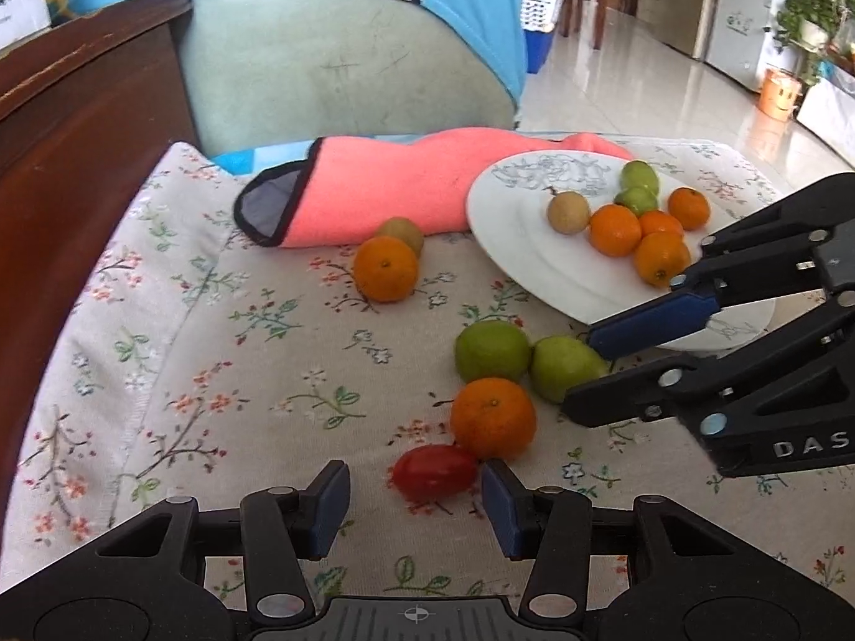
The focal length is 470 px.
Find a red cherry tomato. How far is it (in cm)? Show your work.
Location: (429, 472)
Opposite edges: (394, 484), (475, 457)
Size in the image = sqrt((475 - 394)^2 + (484 - 457)^2) = 85 px
Actual size ≈ 3.1 cm
Distance from the camera = focal length * actual size / size in the image = 470 * 3.1 / 85 = 17.1 cm
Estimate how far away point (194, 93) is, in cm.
35.2
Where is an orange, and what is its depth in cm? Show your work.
Location: (491, 421)
Opposite edges: (450, 417), (536, 419)
Size in the image = sqrt((536 - 450)^2 + (419 - 417)^2) = 86 px
Actual size ≈ 3.2 cm
Distance from the camera = focal length * actual size / size in the image = 470 * 3.2 / 86 = 17.5 cm
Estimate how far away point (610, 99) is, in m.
1.382
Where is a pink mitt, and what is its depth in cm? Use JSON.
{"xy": [336, 196], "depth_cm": 26.0}
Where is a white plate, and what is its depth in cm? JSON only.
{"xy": [592, 286], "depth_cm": 23.5}
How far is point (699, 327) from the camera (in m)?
0.157
